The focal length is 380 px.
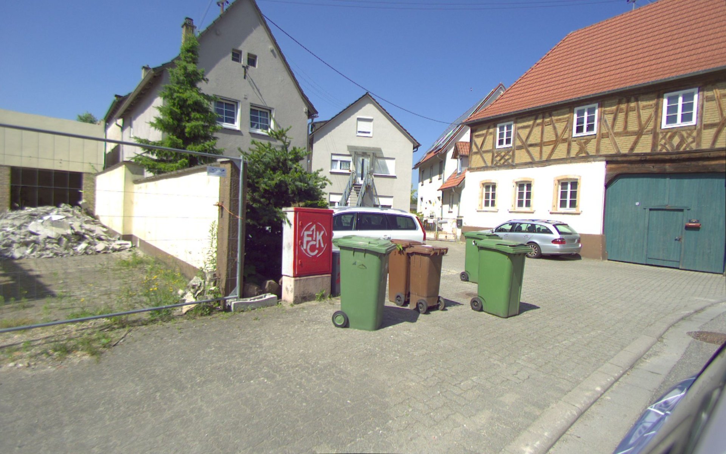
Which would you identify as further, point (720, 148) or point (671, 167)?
point (671, 167)

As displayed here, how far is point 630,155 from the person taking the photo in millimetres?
14232

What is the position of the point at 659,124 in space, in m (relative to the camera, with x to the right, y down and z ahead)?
(10.80, -3.38, 13.44)

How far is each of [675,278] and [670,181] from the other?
191 inches

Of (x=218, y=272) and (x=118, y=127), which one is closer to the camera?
(x=218, y=272)

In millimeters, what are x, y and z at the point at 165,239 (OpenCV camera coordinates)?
(-4144, 346, 8065)

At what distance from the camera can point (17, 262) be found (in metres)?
7.76

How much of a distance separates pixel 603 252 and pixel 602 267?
291 centimetres

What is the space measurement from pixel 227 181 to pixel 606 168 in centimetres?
1528

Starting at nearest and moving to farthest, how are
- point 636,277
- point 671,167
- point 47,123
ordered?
point 636,277 < point 671,167 < point 47,123

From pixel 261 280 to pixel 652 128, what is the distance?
49.2ft

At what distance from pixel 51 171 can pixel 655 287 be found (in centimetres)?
2523

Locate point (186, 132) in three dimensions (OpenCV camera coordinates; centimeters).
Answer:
(-474, -240, 1038)

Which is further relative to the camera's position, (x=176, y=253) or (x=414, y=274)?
(x=176, y=253)

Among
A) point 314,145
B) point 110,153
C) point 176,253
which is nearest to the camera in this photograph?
point 176,253

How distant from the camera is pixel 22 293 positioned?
17.3ft

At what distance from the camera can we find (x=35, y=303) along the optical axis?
16.1 ft

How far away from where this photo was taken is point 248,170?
6.01 m

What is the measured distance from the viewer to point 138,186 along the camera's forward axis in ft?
35.1

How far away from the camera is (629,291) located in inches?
319

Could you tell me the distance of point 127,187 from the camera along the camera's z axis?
36.8 feet

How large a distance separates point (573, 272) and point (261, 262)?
872 centimetres

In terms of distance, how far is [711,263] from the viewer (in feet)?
40.8
